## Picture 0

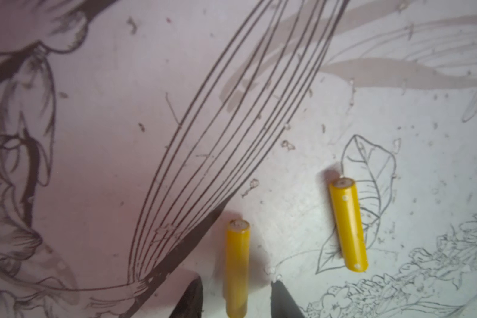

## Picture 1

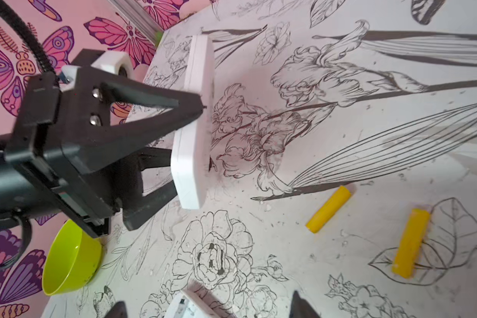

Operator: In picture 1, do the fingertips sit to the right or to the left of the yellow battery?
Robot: left
